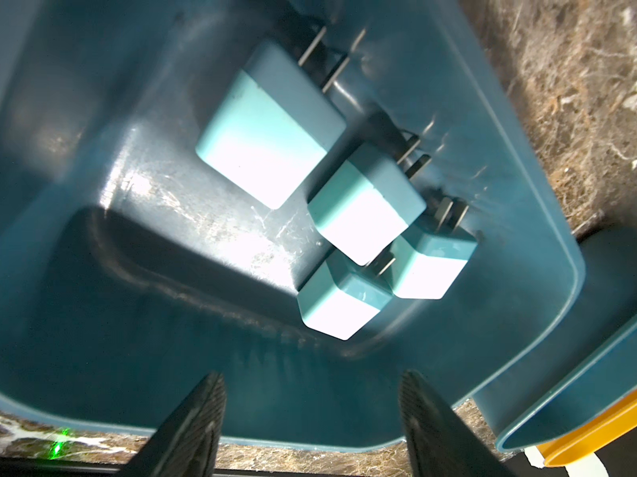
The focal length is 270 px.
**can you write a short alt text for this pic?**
a gripper hovers over a teal bin holding four white plug adapters with metal prongs.

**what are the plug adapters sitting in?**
a dark teal bin

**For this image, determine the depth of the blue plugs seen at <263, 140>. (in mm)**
95

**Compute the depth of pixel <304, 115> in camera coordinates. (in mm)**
95

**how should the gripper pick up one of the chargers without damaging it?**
grip the plastic body, not the prongs

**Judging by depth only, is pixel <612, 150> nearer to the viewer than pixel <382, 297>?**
no

